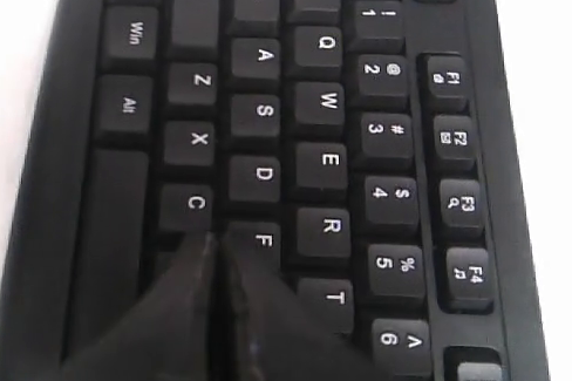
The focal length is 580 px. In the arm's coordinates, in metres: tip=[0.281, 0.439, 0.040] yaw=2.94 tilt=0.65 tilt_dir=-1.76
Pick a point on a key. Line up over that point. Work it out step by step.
Key: at (195, 5)
Spot straight below the gripper: (214, 305)
Offset right in the picture ≈ -0.007 m
Offset up in the picture ≈ 0.091 m
Picture right, in the arm's axes = (cos(yaw), sin(yaw)) = (cos(2.94), sin(2.94)) = (-0.980, 0.200)
Picture up, in the arm's axes = (-sin(yaw), cos(yaw)) = (-0.200, -0.980)
Move = offset right * picture right + offset up * picture up = -0.007 * (-0.980, 0.200) + 0.091 * (-0.200, -0.980) = (-0.011, -0.091) m
Goal = tip + move = (0.281, 0.439) + (-0.011, -0.091) = (0.270, 0.348) m
Distance to move = sqrt((-0.011)^2 + (-0.091)^2) = 0.092 m
Lined up before the move (within 0.02 m)? 0.092 >= 0.02, so no
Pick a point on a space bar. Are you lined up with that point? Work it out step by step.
Space bar: at (109, 249)
Spot straight below the gripper: (214, 305)
Offset right in the picture ≈ -0.029 m
Offset up in the picture ≈ 0.014 m
Picture right, in the arm's axes = (cos(yaw), sin(yaw)) = (cos(2.94), sin(2.94)) = (-0.980, 0.200)
Picture up, in the arm's axes = (-sin(yaw), cos(yaw)) = (-0.200, -0.980)
Move = offset right * picture right + offset up * picture up = -0.029 * (-0.980, 0.200) + 0.014 * (-0.200, -0.980) = (0.026, -0.020) m
Goal = tip + move = (0.281, 0.439) + (0.026, -0.020) = (0.307, 0.419) m
Distance to move = sqrt(0.026^2 + (-0.020)^2) = 0.033 m
Lined up (within 0.02 m)? 0.033 >= 0.02, so no
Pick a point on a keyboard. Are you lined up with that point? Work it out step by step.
Keyboard: at (297, 94)
Spot straight below the gripper: (214, 305)
Offset right in the picture ≈ 0.023 m
Offset up in the picture ≈ 0.061 m
Picture right, in the arm's axes = (cos(yaw), sin(yaw)) = (cos(2.94), sin(2.94)) = (-0.980, 0.200)
Picture up, in the arm's axes = (-sin(yaw), cos(yaw)) = (-0.200, -0.980)
Move = offset right * picture right + offset up * picture up = 0.023 * (-0.980, 0.200) + 0.061 * (-0.200, -0.980) = (-0.035, -0.055) m
Goal = tip + move = (0.281, 0.439) + (-0.035, -0.055) = (0.246, 0.384) m
Distance to move = sqrt((-0.035)^2 + (-0.055)^2) = 0.065 m
Lined up (within 0.02 m)? 0.065 >= 0.02, so no
